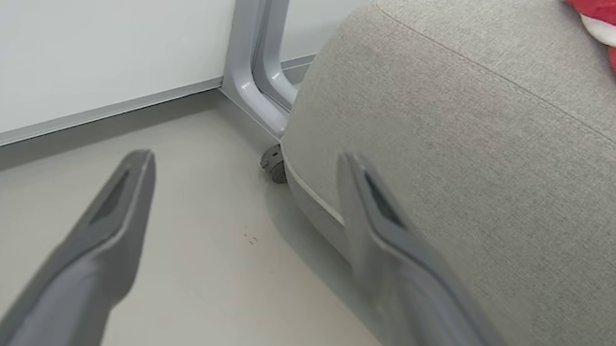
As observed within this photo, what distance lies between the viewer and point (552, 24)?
437mm

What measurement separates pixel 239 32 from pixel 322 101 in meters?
0.26

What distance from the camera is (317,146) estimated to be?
514mm

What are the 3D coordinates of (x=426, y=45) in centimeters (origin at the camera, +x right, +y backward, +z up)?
(10.6, -42.7, 11.6)

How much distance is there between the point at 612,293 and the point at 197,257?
0.41m

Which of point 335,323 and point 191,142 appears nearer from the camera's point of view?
point 335,323

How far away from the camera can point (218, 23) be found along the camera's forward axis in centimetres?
66.0

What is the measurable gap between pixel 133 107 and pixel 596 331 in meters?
0.57

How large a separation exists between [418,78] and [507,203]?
12.7cm

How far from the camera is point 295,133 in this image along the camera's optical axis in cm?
54.2

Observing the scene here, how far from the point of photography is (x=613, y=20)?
0.41 meters

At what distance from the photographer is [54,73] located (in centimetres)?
51.2

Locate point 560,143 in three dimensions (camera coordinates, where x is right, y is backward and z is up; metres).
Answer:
(0.187, -0.372, 0.023)

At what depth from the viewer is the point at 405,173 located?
1.452 feet

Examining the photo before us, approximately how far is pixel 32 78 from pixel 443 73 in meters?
0.45

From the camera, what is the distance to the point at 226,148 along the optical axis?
72.4cm

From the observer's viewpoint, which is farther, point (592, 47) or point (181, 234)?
point (181, 234)

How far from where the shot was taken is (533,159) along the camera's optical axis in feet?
1.24

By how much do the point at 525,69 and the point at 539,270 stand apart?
16.0 centimetres

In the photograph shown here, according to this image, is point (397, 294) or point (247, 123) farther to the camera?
point (247, 123)

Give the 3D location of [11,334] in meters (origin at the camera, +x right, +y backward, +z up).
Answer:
(-0.041, -0.058, -0.023)

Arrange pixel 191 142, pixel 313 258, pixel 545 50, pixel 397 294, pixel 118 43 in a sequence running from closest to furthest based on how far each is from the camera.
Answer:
pixel 397 294 < pixel 545 50 < pixel 118 43 < pixel 313 258 < pixel 191 142

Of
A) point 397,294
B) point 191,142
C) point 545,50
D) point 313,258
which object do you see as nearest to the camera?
point 397,294
